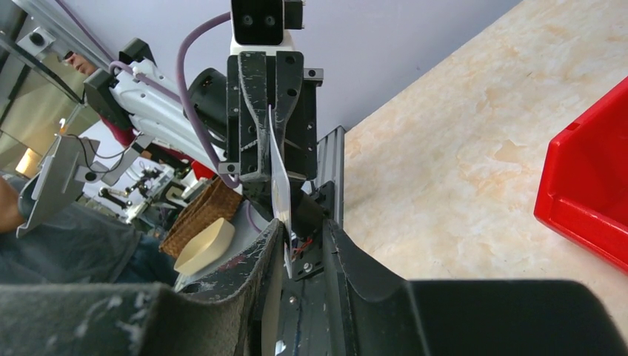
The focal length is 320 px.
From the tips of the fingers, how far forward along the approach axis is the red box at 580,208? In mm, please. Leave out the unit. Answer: 46
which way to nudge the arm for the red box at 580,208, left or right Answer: right
